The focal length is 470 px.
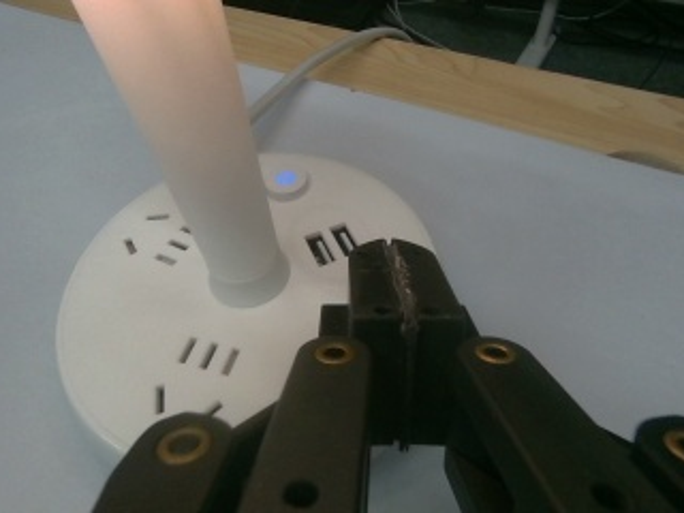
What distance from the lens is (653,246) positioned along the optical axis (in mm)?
179

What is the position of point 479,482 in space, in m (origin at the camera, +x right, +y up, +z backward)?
(0.020, -0.033, -0.068)

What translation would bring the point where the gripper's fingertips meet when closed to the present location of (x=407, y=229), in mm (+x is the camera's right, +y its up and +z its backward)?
(12, 15, -39)

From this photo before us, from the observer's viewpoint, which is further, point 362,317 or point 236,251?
point 236,251

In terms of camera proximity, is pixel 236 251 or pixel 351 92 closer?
pixel 236 251

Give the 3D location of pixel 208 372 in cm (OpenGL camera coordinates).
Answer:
(-3.5, -3.1, -12.1)

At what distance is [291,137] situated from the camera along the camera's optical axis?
0.230 meters

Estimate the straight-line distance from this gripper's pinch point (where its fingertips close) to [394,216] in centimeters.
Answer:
4.7

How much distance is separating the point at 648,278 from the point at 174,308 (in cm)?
16.5

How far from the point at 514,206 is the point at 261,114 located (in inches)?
5.30

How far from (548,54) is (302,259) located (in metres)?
1.683

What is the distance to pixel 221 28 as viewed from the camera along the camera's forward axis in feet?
0.266

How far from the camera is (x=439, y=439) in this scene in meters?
0.080

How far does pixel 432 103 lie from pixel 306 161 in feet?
0.466

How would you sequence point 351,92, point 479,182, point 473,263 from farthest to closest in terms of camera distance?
1. point 351,92
2. point 479,182
3. point 473,263

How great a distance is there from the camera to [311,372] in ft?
0.214

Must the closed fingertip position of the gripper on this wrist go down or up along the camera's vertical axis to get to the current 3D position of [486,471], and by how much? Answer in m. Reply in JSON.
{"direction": "down", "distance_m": 0.026}

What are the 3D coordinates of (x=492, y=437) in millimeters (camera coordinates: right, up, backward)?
(19, -23, -58)

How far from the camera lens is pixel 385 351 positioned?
0.253ft

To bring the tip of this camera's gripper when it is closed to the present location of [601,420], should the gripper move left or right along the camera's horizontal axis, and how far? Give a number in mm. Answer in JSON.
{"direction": "right", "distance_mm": 70}

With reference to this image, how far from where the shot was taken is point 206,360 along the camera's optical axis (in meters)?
0.124

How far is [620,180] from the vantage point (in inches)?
7.99

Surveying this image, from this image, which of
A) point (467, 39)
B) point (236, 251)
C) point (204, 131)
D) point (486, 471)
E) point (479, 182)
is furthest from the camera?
point (467, 39)

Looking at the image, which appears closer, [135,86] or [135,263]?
[135,86]

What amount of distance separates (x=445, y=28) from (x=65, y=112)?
5.401 feet

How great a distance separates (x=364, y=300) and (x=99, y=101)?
245 millimetres

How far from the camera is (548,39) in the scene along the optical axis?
1488 millimetres
